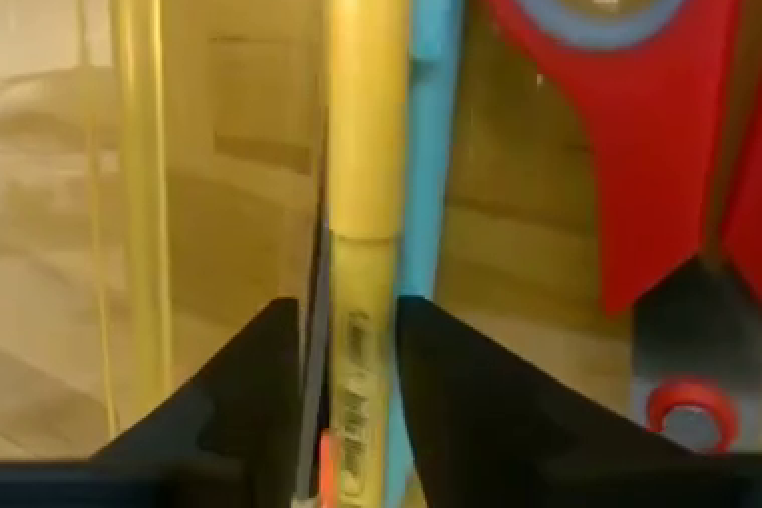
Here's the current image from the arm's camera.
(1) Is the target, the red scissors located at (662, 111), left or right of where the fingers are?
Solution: From what I can see, right.
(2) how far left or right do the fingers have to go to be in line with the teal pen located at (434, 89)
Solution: Approximately 1.0 cm right.
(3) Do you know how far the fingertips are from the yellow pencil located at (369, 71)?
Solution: Around 4.2 cm to the yellow pencil located at (369, 71).
